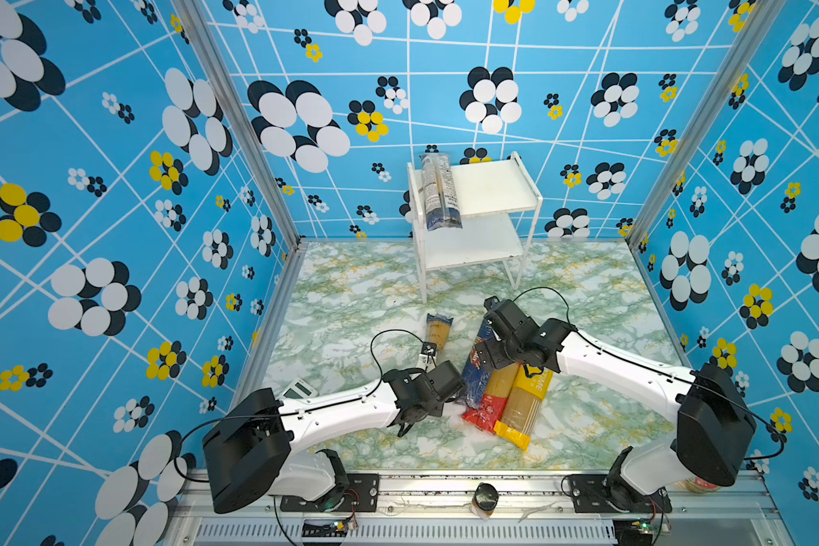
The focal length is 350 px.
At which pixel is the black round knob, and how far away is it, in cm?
(485, 496), 65.7 cm
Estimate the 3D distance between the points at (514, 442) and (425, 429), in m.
0.21
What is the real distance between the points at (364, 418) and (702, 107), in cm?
106.3
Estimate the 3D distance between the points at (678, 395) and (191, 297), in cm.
92.0
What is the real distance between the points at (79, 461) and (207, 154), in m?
0.64
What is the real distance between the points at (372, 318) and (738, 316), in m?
0.92
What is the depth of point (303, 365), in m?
0.94
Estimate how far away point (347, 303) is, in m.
1.07
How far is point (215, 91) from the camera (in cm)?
84.1
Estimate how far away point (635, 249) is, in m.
1.25
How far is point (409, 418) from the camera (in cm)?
58.6
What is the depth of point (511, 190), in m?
0.88
